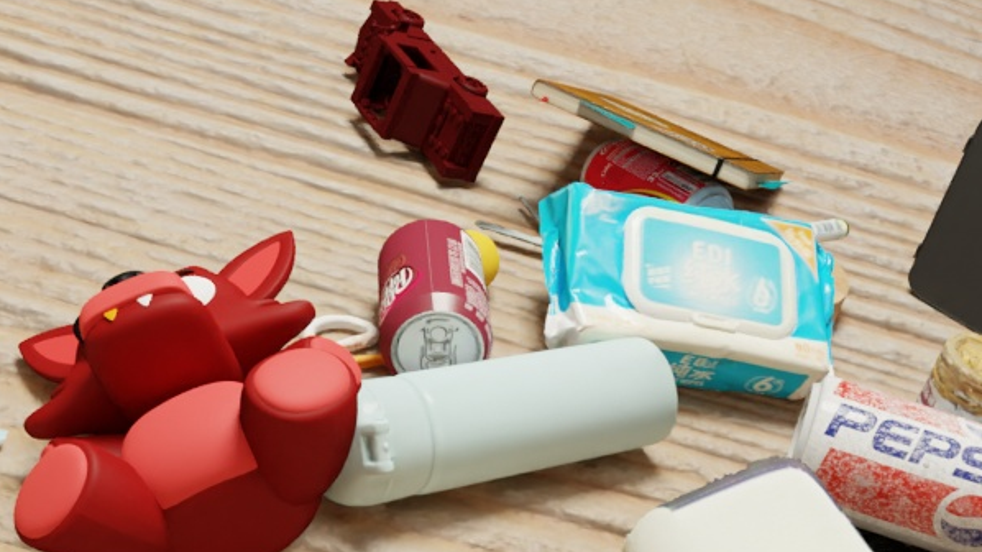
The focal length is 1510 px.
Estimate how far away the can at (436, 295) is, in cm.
88.4
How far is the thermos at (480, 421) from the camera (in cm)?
82.5
